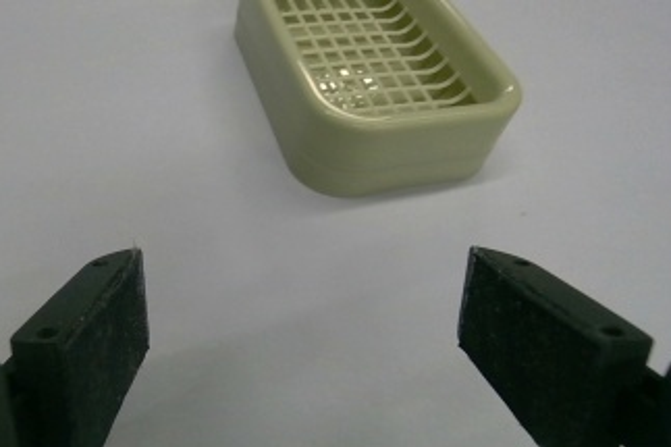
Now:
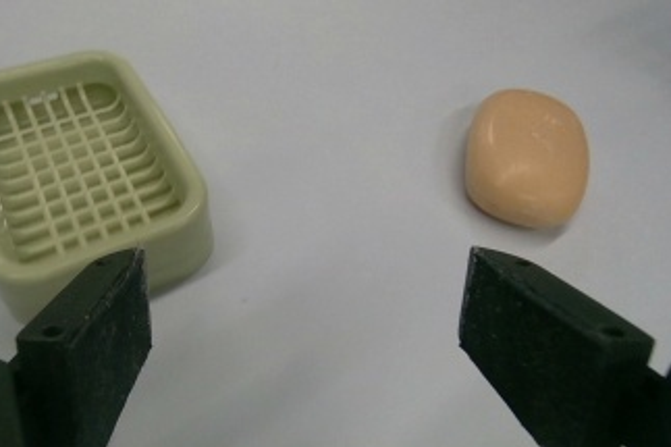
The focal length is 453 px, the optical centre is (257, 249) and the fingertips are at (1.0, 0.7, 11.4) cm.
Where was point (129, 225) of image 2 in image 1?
[416, 115]
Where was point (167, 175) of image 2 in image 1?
[460, 74]
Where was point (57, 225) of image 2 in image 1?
[352, 98]
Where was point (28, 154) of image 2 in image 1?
[312, 33]
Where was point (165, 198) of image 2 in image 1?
[457, 95]
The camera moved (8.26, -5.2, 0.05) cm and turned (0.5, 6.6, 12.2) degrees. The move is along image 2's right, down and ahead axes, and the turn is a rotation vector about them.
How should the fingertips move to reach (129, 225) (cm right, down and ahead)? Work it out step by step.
Same point in image 1: (416, 115)
Lens distortion: small
Without the rotation = (416, 115) rotated by (-0.5, -6.6, -12.2) degrees = (329, 99)
Parallax in x = 329 - 129 = 200 px
Pixels from centre = 329 - 257 = 72 px
Depth = (focal length × move right - pixels from centre × move ahead) / parallax = (453 × 8.26 - 72 × 0.05) / 200 = (3741.78 - 3.6) / 200 = 3738.18 / 200 = 18.7 cm
Right of the camera = (x - centre x) × depth / focal length = (129 - 257) × 18.7 / 453 = -5.3 cm
Down from the camera = (y - centre y) × depth / focal length = (225 - 249) × 18.7 / 453 = -1.0 cm
Offset = (right, down, depth) - fingertips = (-5.3, -1.0, 18.7) - (1.0, 0.7, 11.4) = (-6.3, -1.7, 7.3) cm
Between the fingers? no
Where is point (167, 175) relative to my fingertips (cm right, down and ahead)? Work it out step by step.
Same point in image 1: (460, 74)
Lens distortion: small
Without the rotation = (460, 74) rotated by (-0.5, -6.6, -12.2) degrees = (361, 53)
Parallax in x = 361 - 167 = 194 px
Pixels from centre = 361 - 257 = 104 px
Depth = (focal length × move right - pixels from centre × move ahead) / parallax = (453 × 8.26 - 104 × 0.05) / 194 = (3741.78 - 5.2) / 194 = 3736.58 / 194 = 19.3 cm
Right of the camera = (x - centre x) × depth / focal length = (167 - 257) × 19.3 / 453 = -3.8 cm
Down from the camera = (y - centre y) × depth / focal length = (175 - 249) × 19.3 / 453 = -3.2 cm
Offset = (right, down, depth) - fingertips = (-3.8, -3.2, 19.3) - (1.0, 0.7, 11.4) = (-4.8, -3.9, 7.9) cm
Between the fingers? no
